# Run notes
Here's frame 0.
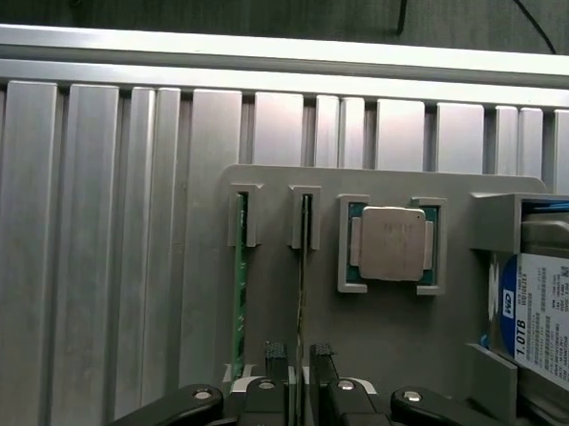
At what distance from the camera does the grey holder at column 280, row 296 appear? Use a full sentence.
The estimated depth of the grey holder at column 280, row 296 from the camera is 9.1 inches.

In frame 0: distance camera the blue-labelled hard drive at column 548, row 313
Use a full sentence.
The camera is separated from the blue-labelled hard drive at column 548, row 313 by 7.1 inches.

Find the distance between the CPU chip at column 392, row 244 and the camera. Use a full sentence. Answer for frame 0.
The z-distance from the camera to the CPU chip at column 392, row 244 is 8.7 inches.

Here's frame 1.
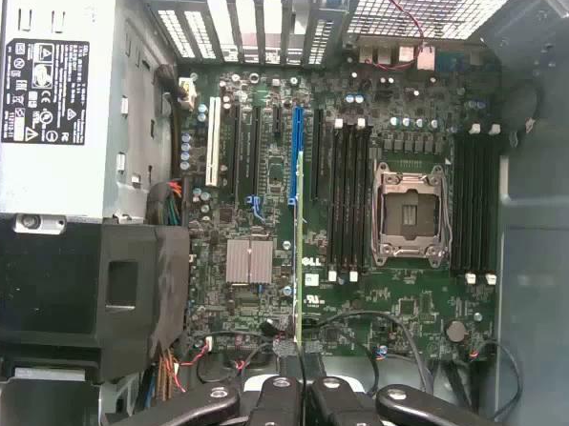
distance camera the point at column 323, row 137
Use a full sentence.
The camera is separated from the point at column 323, row 137 by 14.9 inches.

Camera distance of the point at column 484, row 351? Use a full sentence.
As far as I can tell, the point at column 484, row 351 is 14.7 inches from the camera.

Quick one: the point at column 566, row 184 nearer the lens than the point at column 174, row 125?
Yes

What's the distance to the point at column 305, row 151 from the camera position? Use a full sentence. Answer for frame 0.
Measured from the camera, the point at column 305, row 151 is 9.8 inches away.

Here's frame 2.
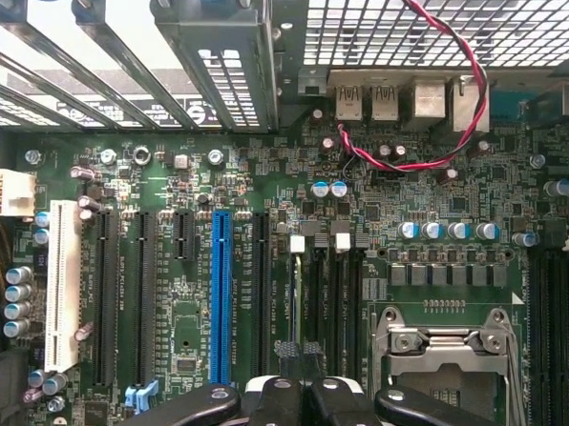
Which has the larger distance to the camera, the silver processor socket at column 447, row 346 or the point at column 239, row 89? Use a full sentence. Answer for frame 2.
Of the silver processor socket at column 447, row 346 and the point at column 239, row 89, the more distant from the viewpoint is the silver processor socket at column 447, row 346.

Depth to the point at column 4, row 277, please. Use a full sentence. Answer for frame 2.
The point at column 4, row 277 is at a depth of 7.8 inches.

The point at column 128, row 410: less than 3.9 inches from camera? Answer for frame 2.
No

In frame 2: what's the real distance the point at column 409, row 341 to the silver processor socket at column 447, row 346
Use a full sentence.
In the real scene, the point at column 409, row 341 and the silver processor socket at column 447, row 346 are separated by 0.8 inches, point to point.

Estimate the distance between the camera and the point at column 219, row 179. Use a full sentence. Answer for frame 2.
The point at column 219, row 179 is at a depth of 8.0 inches.

